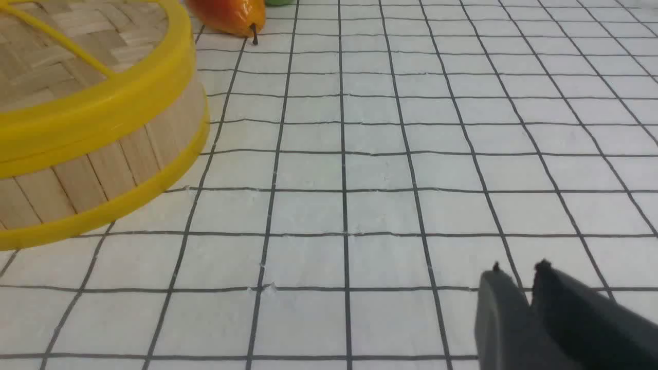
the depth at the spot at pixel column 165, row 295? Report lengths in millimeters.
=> 251 mm.
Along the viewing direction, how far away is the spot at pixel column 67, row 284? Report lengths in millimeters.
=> 256 mm.
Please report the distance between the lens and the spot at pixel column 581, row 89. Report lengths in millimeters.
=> 407 mm.
